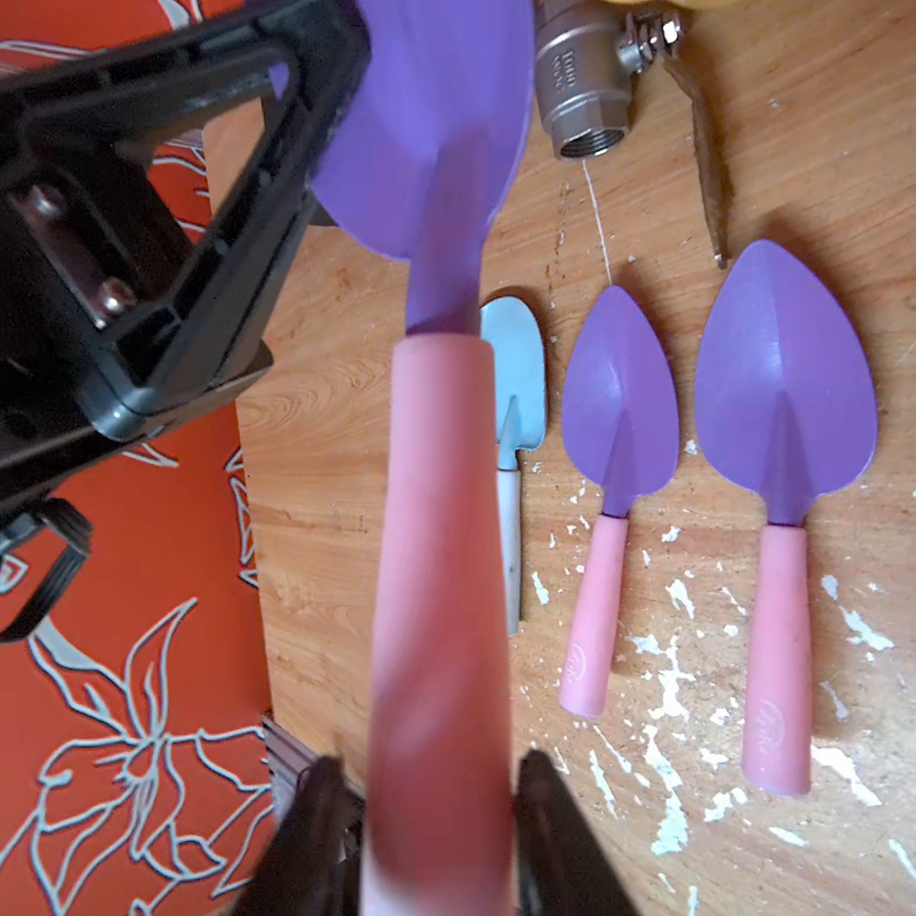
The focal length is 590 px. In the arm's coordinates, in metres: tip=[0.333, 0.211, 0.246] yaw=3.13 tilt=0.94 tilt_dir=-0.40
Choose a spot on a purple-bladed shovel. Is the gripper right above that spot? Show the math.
Purple-bladed shovel: pixel (789, 415)
Spot straight below the gripper: (888, 531)
Offset right in the picture ≈ -0.038 m
Offset up in the picture ≈ 0.040 m
Picture right, in the arm's axes = (cos(yaw), sin(yaw)) = (cos(3.13), sin(3.13)) = (-1.000, 0.012)
Picture up, in the arm's axes = (-sin(yaw), cos(yaw)) = (-0.012, -1.000)
Move = offset right · picture right + offset up · picture up = -0.038 · (-1.000, 0.012) + 0.040 · (-0.012, -1.000) = (0.038, -0.040) m
Goal = tip + move = (0.333, 0.211) + (0.038, -0.040) = (0.371, 0.171) m
Length of the move = √(0.038² + (-0.040)²) = 0.055 m
Lined up (within 0.02 m)? 0.055 ≥ 0.02, so no
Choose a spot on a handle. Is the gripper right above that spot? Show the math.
Handle: pixel (777, 679)
Spot straight below the gripper: (888, 531)
Offset right in the picture ≈ -0.024 m
Offset up in the picture ≈ -0.060 m
Picture right, in the arm's axes = (cos(yaw), sin(yaw)) = (cos(3.13), sin(3.13)) = (-1.000, 0.012)
Picture up, in the arm's axes = (-sin(yaw), cos(yaw)) = (-0.012, -1.000)
Move = offset right · picture right + offset up · picture up = -0.024 · (-1.000, 0.012) + (-0.060) · (-0.012, -1.000) = (0.025, 0.060) m
Goal = tip + move = (0.333, 0.211) + (0.025, 0.060) = (0.358, 0.271) m
Length of the move = √(0.025² + 0.060²) = 0.065 m
Lined up (within 0.02 m)? 0.065 ≥ 0.02, so no
